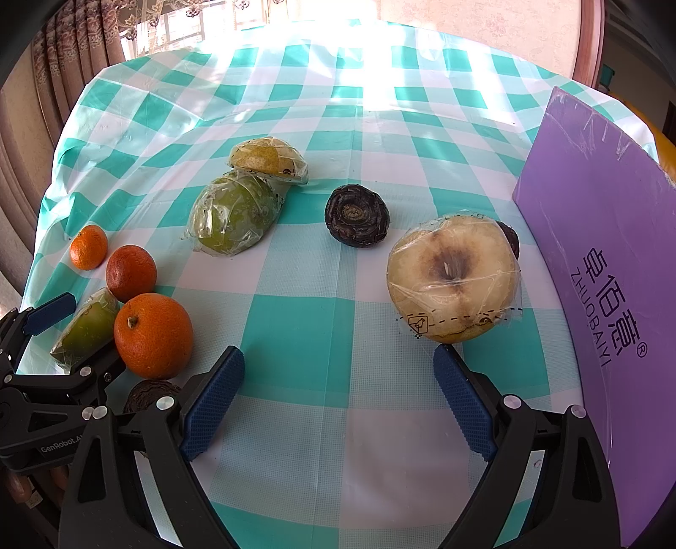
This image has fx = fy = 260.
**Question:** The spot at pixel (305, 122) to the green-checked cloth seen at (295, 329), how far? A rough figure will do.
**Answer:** about 29 cm

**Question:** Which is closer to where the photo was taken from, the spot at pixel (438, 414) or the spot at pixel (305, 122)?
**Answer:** the spot at pixel (438, 414)

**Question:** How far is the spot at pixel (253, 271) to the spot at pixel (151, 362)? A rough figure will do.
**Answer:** about 8 cm

